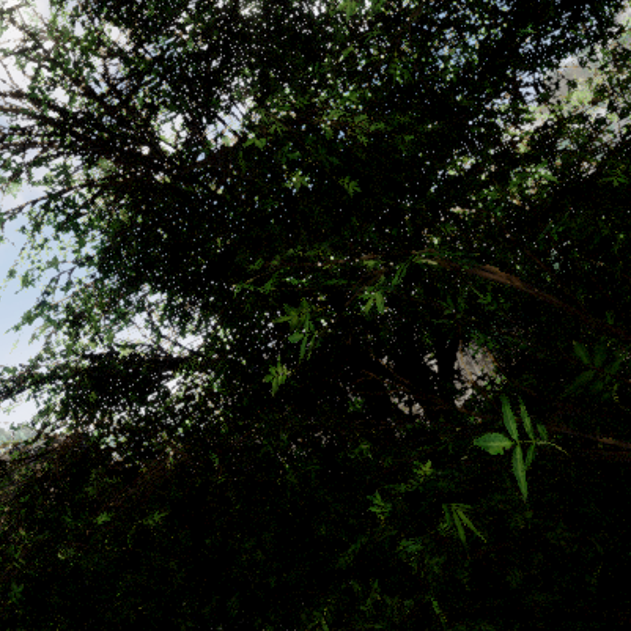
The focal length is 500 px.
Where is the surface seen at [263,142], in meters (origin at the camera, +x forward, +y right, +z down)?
(2.34, -0.24, -0.79)

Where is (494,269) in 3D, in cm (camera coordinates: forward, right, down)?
(129, 46, -12)

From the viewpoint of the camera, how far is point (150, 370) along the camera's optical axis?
6319 millimetres

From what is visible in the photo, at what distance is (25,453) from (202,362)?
203 cm

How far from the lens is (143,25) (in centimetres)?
374

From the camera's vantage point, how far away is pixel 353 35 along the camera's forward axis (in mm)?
3973

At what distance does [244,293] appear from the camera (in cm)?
396

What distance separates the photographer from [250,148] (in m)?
3.07

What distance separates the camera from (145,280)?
3.75 m

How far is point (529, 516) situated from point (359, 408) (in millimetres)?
2010

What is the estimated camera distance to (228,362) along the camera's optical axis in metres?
5.29

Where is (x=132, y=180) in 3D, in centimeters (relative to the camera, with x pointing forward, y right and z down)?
(291, -104, -76)

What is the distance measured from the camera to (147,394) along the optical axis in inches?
251

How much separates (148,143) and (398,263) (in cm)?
190

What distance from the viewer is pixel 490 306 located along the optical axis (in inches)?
54.1
